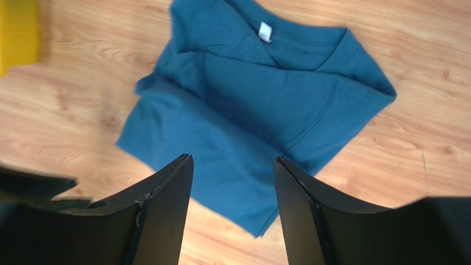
Question: right or left: where does the cloth located at (249, 100) have to go to get to the yellow bin located at (12, 39)?
a: right b: left
Answer: b

Question: With the yellow bin located at (12, 39) as the fixed target, is the cloth located at (249, 100) moved down or up in the image?
a: up b: down
Answer: a

